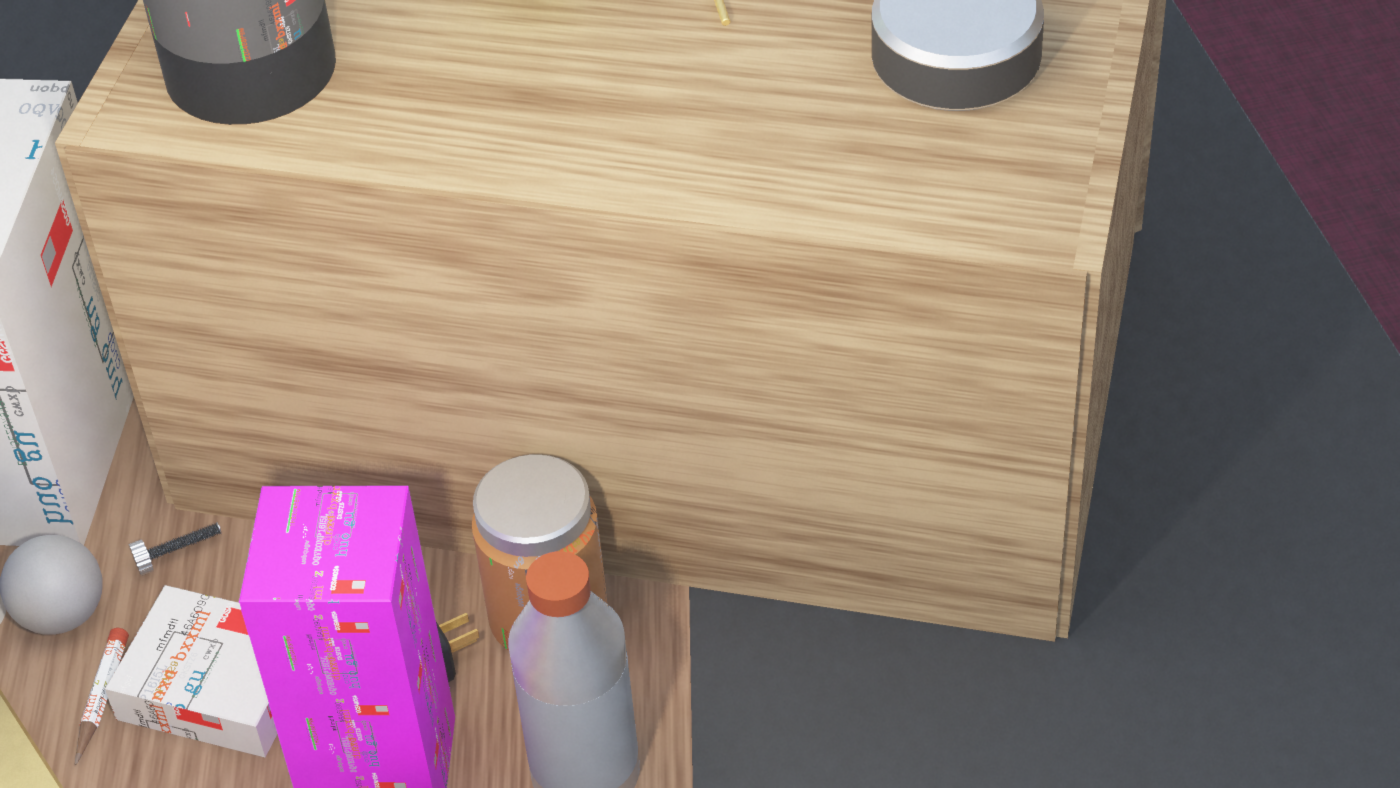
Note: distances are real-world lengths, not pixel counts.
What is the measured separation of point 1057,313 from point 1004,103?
4.88 inches

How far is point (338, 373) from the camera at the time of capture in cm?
136.5

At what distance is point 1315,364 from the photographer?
4.995ft

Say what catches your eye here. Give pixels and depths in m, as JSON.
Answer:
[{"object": "bottle", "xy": [573, 681], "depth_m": 1.249}, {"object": "jar", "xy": [529, 527], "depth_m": 1.330}]

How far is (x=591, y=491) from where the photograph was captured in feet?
4.559

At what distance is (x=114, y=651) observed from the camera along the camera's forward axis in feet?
4.621

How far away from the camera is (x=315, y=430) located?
140.5cm

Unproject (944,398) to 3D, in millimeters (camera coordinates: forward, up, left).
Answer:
(1272, -2, -121)

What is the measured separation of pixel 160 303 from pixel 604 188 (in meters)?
0.267

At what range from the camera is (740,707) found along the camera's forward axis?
1375mm

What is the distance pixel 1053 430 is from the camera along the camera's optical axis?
1271mm

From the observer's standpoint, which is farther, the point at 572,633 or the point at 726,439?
the point at 726,439

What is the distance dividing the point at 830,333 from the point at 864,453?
87mm

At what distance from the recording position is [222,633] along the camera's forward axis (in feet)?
4.554

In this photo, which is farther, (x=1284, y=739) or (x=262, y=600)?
(x=1284, y=739)

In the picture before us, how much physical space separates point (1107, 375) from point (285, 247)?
18.58 inches

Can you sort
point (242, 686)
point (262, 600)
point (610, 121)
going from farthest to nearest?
point (242, 686)
point (610, 121)
point (262, 600)

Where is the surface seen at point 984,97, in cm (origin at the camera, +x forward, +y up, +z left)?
(126.1, 14.5, -13.9)
